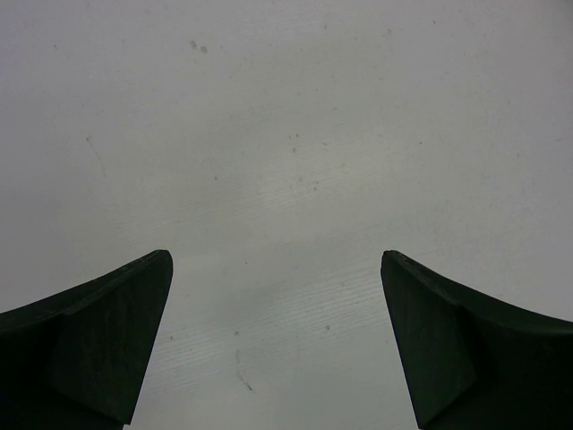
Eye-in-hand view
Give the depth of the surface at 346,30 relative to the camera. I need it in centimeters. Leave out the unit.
37.9

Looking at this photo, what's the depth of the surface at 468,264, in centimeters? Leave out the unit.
39.1

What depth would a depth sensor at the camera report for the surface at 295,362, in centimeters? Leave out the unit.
35.1

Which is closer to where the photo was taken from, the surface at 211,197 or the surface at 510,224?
surface at 211,197

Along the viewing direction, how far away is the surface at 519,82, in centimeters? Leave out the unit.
41.5

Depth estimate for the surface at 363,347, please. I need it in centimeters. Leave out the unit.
36.4

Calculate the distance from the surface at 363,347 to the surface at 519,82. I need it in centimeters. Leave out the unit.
36.2

